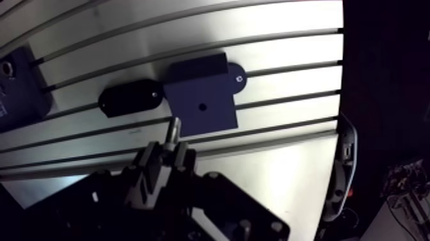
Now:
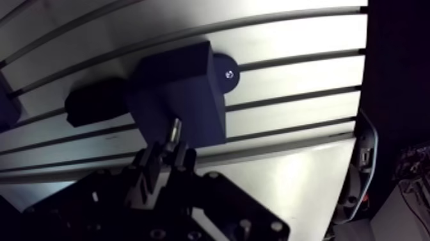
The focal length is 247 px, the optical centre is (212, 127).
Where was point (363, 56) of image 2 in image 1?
[340, 66]
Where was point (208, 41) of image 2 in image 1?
[225, 53]
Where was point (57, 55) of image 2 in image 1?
[99, 56]
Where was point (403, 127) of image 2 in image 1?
[389, 145]
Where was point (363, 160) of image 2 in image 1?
[345, 154]
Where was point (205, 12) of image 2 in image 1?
[223, 31]
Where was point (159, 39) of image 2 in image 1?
[186, 49]
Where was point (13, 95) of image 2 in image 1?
[46, 90]
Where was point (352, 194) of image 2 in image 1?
[339, 188]
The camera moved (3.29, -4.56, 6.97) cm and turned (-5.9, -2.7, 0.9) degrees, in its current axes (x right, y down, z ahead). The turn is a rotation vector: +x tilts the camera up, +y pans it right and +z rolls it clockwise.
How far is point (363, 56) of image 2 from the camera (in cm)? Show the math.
In image 1: (340, 66)
Lens distortion: too large to triangulate
Depth: about 23.6 cm
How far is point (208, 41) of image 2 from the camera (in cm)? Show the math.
In image 1: (225, 53)
Lens distortion: small
With the camera's turn undone = (225, 53) rotated by (5.9, 2.7, -0.9) degrees = (236, 24)
Shift in x = 236 - 208 = 28 px
Pixels from centre = 236 - 212 = 24 px
Depth = (focal length * move right - pixels from centre * move ahead) / shift = (247 * 3.29 - 24 * 6.97) / 28 = (812.63 - 167.28) / 28 = 645.35 / 28 = 23.0 cm
